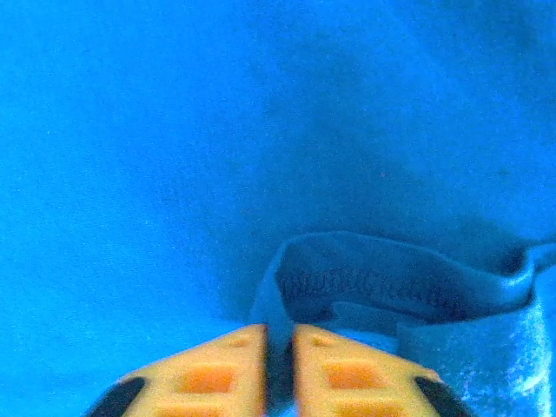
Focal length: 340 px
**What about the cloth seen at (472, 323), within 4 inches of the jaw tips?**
yes

